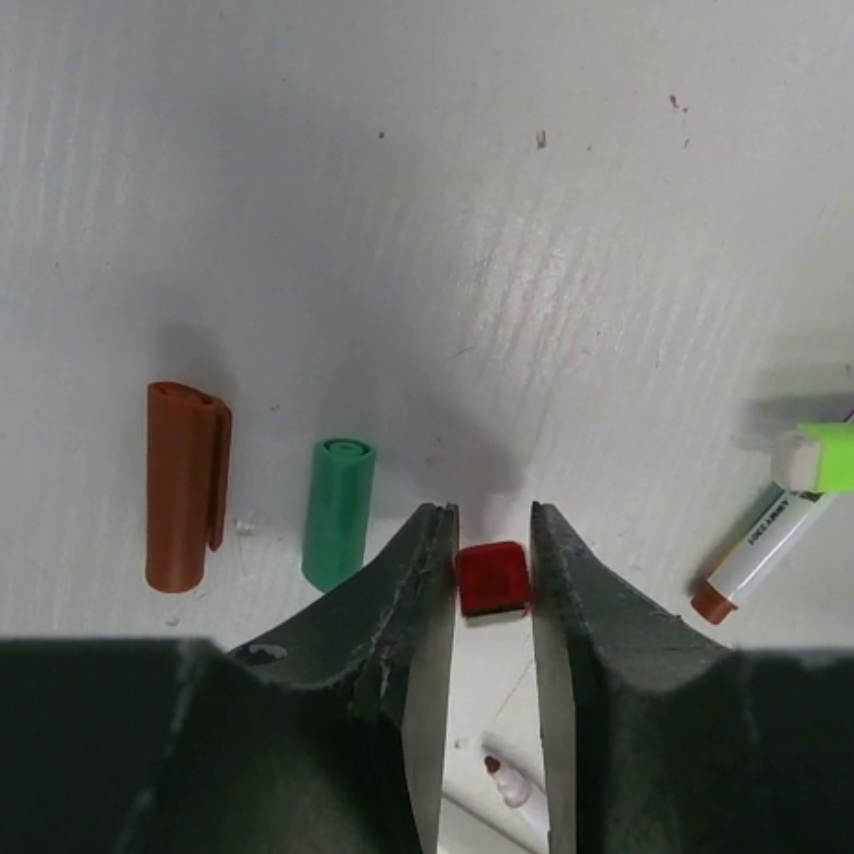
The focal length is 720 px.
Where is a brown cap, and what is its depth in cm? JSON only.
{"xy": [188, 456], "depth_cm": 13.2}
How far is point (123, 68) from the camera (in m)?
0.116
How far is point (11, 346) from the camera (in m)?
0.128
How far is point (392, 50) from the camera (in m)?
0.124
